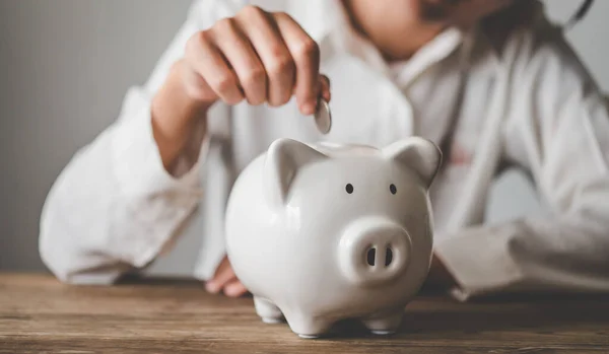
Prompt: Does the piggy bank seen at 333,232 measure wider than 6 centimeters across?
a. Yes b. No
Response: a

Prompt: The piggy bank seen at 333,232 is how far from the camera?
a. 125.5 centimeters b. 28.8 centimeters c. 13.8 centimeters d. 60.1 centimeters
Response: d

